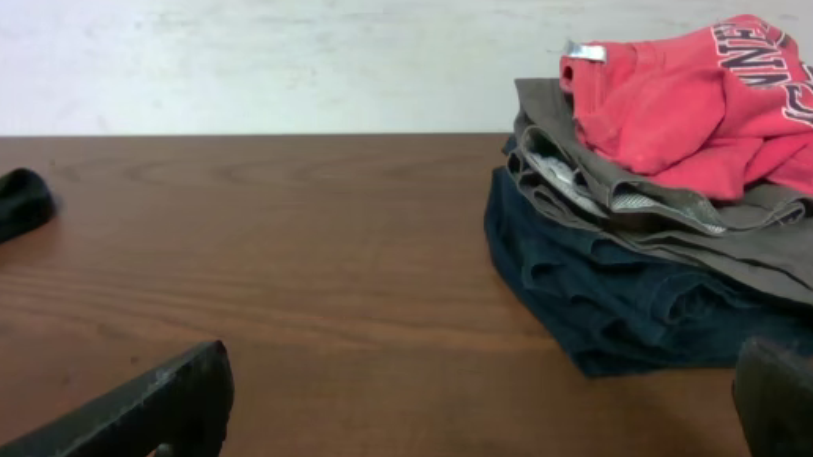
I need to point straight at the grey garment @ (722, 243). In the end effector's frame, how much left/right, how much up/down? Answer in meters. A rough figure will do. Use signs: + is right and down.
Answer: 0.14, 0.08
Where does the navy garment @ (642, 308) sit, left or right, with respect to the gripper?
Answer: right
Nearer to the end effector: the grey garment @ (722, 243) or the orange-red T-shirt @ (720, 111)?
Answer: grey garment
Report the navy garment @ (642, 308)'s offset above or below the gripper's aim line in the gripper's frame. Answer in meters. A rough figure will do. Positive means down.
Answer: 0.11
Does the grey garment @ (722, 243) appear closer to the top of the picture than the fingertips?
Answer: yes
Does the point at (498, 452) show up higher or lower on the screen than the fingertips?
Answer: lower
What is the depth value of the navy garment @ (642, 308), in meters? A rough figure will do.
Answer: 0.30
